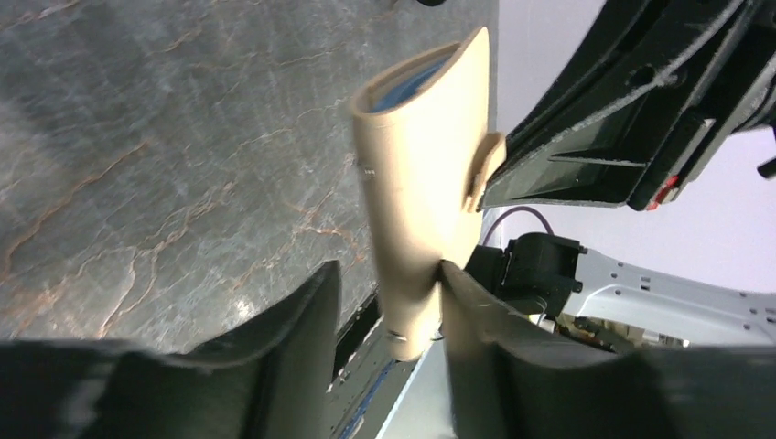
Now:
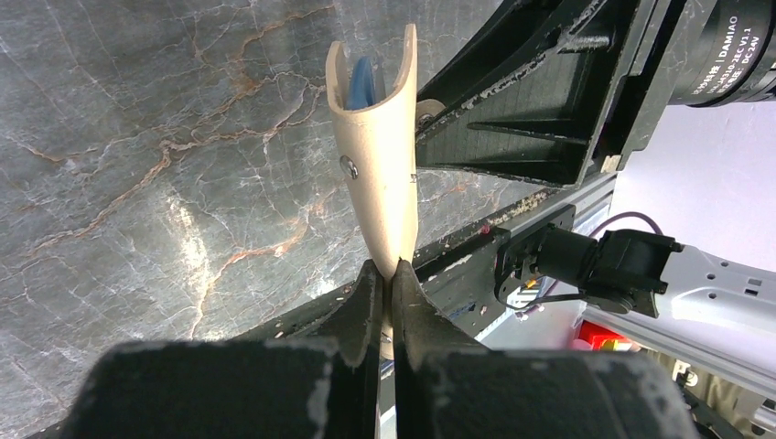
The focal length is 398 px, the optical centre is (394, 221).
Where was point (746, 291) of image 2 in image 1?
[641, 287]
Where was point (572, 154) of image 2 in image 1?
moved
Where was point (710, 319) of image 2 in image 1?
[612, 313]
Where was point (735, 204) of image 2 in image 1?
hidden
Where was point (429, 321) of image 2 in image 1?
on the gripper
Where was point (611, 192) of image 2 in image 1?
hidden
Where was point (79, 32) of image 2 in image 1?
out of view
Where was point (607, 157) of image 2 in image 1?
moved
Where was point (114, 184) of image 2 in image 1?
out of view
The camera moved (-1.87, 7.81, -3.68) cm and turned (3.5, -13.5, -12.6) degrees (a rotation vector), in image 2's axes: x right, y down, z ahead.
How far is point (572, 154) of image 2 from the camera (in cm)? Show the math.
Match in image 1: it moved, so can't triangulate
Depth by eye ~ 17.2 cm
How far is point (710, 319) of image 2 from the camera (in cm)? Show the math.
Match in image 1: (612, 313)
Lens distortion: small
With the camera's turn undone = (612, 313) rotated by (-3.5, 13.5, 12.6) degrees = (725, 424)
Shift in y = 424 - 319 = 105 px
Pixels from centre = 424 - 221 = 203 px
Depth = (focal length * move down - pixels from centre * move ahead) / shift = (398 * 7.81 - 203 * (-3.68)) / 105 = (3108.38 - (-747.04)) / 105 = 3855.42 / 105 = 36.7 cm
